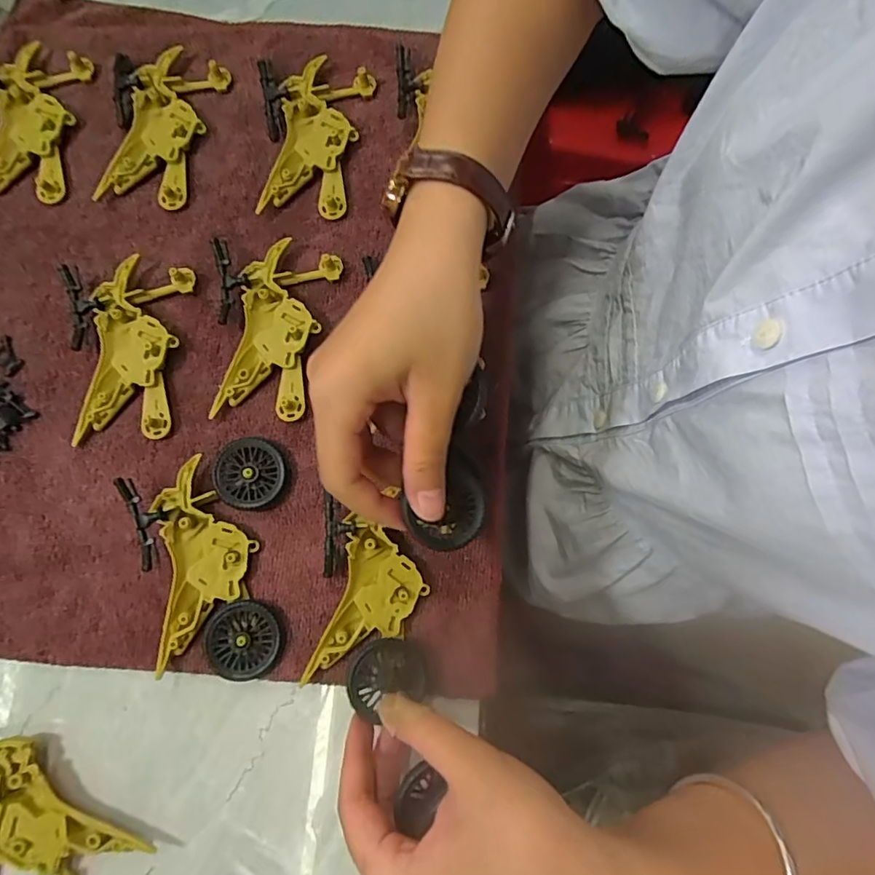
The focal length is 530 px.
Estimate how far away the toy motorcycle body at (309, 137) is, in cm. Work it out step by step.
Opposite edges: (318, 55), (280, 206)
Actual size ≈ 9.3 cm
Size in pixels = √((318 − 280)² + (206 − 55)²) = 156 px
Distance from the camera = focal length × actual size / size in pixels = 530 × 9.3 / 156 = 31.6 cm
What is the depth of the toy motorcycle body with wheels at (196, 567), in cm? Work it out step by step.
Opposite edges: (118, 479), (159, 678)
Actual size ≈ 10.3 cm
Size in pixels = √((159 − 118)² + (678 − 479)²) = 203 px
Distance from the camera = focal length × actual size / size in pixels = 530 × 10.3 / 203 = 26.9 cm
